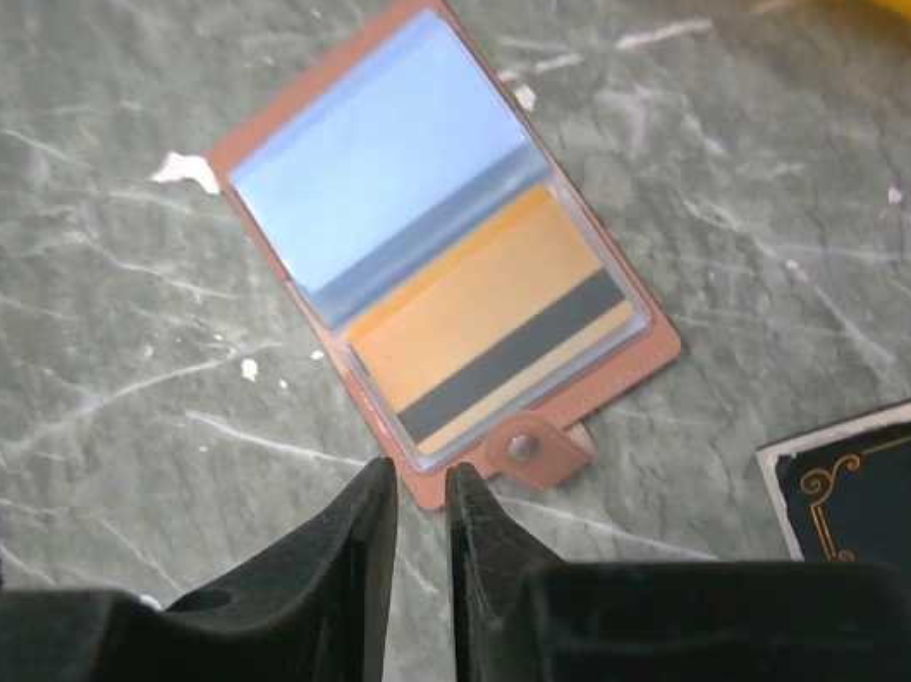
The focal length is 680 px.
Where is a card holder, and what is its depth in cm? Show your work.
Location: (470, 298)
Endpoints: (308, 75), (581, 465)
Size in the image = sqrt((581 - 308)^2 + (465 - 75)^2) = 476 px
Physical size: about 17.3 cm
Distance = focal length * physical size / size in the image = 680 * 17.3 / 476 = 24.7 cm
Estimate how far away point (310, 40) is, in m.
0.255
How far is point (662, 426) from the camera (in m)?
0.224
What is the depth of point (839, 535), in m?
0.195
